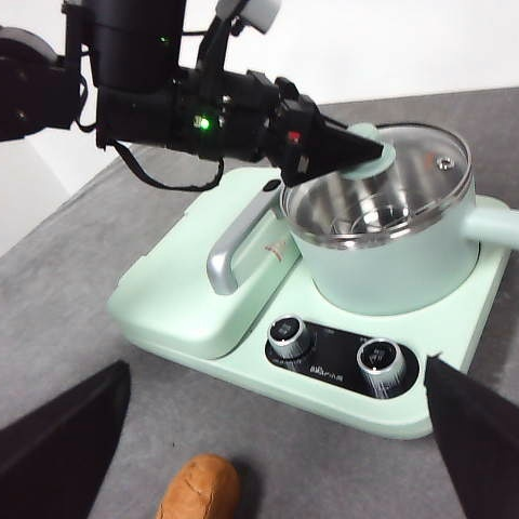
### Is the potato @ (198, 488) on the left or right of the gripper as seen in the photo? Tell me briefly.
Left.

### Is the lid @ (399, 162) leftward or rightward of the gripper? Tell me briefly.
The lid @ (399, 162)? right.

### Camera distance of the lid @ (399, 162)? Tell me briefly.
Maybe 15.5 inches.

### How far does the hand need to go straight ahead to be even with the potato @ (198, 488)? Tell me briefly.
Still 6.8 inches.

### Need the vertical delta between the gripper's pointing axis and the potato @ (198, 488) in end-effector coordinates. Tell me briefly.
Jog 8.6 inches down.

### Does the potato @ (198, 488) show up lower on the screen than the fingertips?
Yes.

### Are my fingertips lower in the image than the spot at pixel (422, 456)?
No.

